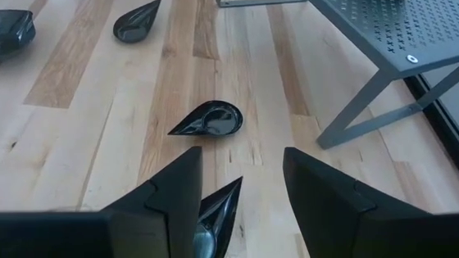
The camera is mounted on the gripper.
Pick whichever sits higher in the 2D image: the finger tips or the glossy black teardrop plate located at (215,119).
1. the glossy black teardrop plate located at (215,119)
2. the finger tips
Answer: 1.
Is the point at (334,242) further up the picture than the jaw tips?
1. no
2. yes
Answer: 1.
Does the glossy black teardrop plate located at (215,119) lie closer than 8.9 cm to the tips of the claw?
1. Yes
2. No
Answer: 2.
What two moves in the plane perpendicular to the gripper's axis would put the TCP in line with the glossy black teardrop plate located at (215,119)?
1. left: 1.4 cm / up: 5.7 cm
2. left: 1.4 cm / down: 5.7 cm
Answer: 2.
